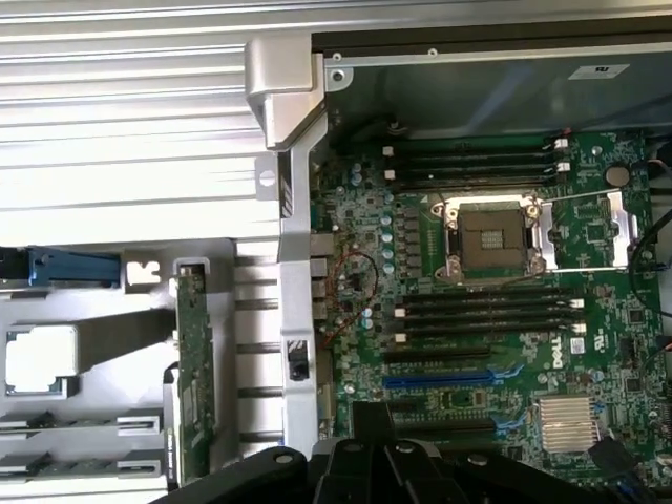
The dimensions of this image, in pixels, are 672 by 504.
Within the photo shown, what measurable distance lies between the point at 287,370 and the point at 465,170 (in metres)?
0.248

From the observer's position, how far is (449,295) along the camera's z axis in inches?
14.04

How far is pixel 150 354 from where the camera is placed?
36.7 centimetres

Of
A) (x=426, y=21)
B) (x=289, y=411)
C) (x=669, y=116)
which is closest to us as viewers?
(x=289, y=411)

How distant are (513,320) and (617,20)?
22.8 centimetres

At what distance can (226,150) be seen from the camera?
15.29 inches

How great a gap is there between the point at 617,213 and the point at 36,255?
15.88 inches

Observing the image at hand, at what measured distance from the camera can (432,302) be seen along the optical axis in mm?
357

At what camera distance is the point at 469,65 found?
0.222 metres

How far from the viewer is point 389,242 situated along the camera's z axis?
0.357m

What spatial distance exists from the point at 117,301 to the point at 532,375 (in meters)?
0.372

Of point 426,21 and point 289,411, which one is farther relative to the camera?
point 426,21

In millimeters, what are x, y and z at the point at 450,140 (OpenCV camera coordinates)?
(103, -104, 366)

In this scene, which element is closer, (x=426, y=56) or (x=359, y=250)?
(x=426, y=56)

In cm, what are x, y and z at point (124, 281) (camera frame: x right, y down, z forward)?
(-17.2, 2.0, 33.5)

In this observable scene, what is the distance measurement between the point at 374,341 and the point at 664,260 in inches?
10.42

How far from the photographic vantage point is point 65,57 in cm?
39.6

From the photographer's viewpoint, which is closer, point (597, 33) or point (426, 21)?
point (597, 33)

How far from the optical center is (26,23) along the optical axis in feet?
1.303

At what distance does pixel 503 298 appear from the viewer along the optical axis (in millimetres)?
357

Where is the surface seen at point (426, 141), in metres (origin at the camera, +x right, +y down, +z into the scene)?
(0.082, -0.103, 0.367)

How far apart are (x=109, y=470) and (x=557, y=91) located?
0.450 meters

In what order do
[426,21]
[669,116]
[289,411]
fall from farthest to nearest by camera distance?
[426,21] > [669,116] > [289,411]
